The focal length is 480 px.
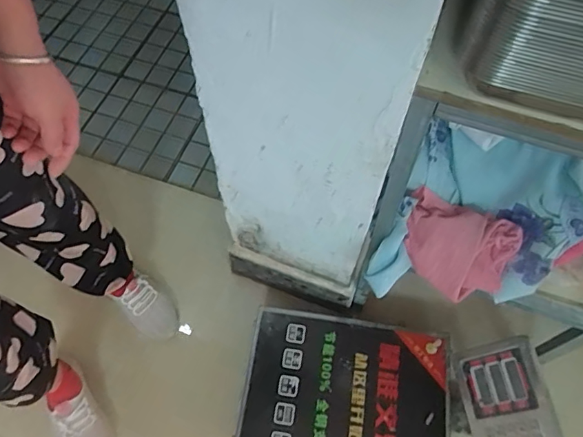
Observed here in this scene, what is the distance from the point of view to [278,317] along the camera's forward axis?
3.311 feet

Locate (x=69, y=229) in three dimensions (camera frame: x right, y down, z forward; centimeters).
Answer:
(-36.9, 1.9, 80.4)

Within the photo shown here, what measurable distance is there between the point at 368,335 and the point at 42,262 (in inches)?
25.69

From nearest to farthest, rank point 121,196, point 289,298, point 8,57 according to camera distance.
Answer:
point 8,57
point 289,298
point 121,196

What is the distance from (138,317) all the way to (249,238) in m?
0.36

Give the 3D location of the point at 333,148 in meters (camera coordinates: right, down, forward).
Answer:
(0.052, -0.086, 0.597)

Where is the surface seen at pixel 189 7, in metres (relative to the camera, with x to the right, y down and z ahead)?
(-0.104, -0.215, 0.494)

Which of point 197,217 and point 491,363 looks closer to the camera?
point 491,363

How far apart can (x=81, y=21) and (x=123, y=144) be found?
0.64m

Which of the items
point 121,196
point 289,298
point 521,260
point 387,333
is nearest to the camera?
point 521,260

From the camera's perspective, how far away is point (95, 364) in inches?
41.65

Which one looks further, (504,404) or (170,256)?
(170,256)

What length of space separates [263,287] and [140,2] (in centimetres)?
113.2

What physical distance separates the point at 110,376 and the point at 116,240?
11.86 inches

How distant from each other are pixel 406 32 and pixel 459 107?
99 mm

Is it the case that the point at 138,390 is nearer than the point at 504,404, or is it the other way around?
the point at 504,404

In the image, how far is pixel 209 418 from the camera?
1013mm

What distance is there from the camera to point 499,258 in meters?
0.74

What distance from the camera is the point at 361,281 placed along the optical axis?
986mm

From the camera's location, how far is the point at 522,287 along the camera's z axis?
73.3 centimetres

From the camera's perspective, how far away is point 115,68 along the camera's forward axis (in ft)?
5.16

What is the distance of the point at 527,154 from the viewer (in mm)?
729

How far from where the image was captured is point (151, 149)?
1.38 metres
